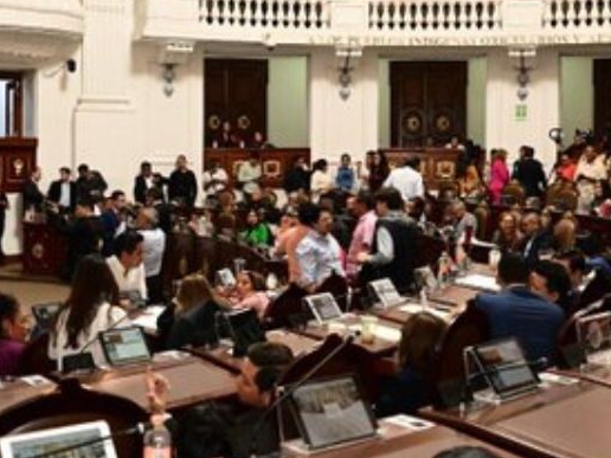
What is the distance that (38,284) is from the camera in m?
13.7

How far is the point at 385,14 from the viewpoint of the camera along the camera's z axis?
18240 mm

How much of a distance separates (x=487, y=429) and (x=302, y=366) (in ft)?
3.44

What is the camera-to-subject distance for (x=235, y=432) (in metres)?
3.16

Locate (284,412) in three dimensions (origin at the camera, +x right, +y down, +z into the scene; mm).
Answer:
(-66, 579, 3393)

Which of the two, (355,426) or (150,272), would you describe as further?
(150,272)

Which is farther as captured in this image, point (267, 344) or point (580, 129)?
point (580, 129)

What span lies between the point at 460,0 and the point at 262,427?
15.8m

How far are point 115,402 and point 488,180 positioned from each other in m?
13.3

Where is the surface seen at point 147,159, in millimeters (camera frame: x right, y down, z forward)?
(-2596, -1145, 17725)

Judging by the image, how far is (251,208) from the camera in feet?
42.6

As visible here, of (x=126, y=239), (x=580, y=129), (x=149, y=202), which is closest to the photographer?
(x=126, y=239)

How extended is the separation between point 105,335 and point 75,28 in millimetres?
12086

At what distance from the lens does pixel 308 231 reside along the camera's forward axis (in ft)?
28.7

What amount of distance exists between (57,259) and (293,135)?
24.4ft

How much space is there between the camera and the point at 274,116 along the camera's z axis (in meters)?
20.7

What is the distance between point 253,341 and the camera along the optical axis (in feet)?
16.7

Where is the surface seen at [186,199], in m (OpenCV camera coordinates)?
(-1.75, -0.43, 15.90)

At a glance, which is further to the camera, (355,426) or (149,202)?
(149,202)

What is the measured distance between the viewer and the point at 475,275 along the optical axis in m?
8.45

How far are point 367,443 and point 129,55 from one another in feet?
48.6

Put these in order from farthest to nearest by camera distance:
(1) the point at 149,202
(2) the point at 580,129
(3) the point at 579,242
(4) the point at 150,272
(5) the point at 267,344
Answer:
(2) the point at 580,129 > (1) the point at 149,202 > (4) the point at 150,272 > (3) the point at 579,242 > (5) the point at 267,344

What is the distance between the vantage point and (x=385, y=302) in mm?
6973
